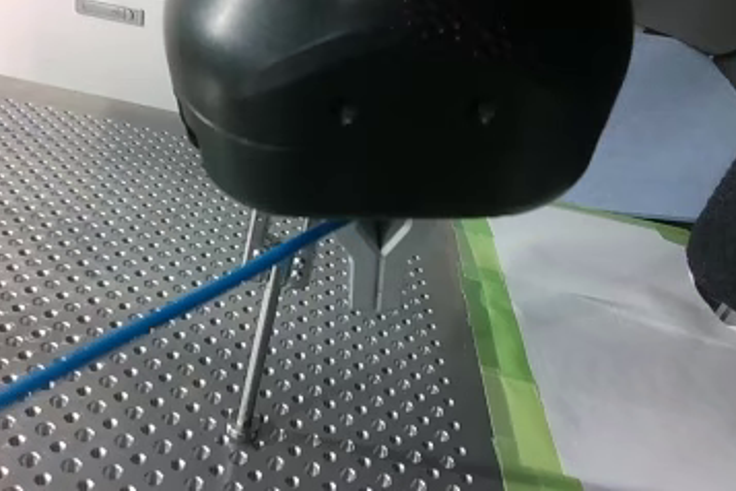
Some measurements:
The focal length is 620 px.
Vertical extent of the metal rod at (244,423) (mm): 106
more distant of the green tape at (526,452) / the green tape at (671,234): green tape at (671,234)
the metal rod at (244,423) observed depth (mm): 343
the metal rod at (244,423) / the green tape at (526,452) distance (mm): 176
